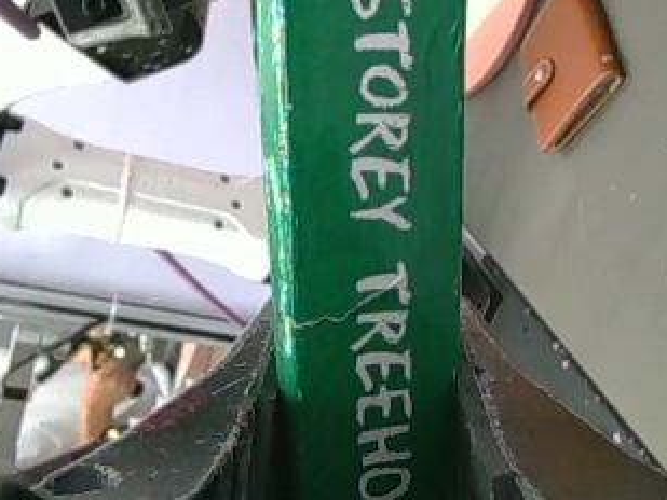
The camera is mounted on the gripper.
Prompt: I need to know which is nearer the camera, the spot at 501,268 or the spot at 156,113. Return JSON.
Response: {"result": "spot at 501,268"}

Prompt: How far into the scene is the spot at 260,270, counting from the camera in m? Return JSON.
Response: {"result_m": 0.61}

Prompt: Quick one: the spot at 447,320 or the spot at 212,54, which is farther out from the camera? Return JSON.
Response: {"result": "spot at 212,54"}

Prompt: Distance of the spot at 389,78 from camera < 0.04 m? Return JSON.
Response: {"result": false}

Prompt: What's the depth to the spot at 478,445 in m? Return JSON.
Response: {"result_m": 0.09}

